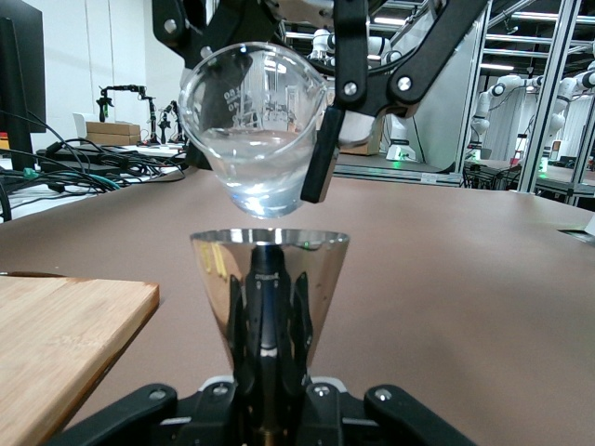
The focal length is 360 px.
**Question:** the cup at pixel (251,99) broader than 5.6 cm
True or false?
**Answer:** True

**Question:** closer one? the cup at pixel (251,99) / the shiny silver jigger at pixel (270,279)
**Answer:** The shiny silver jigger

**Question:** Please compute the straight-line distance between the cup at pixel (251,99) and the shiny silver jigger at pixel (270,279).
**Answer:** Approx. 12.2 cm

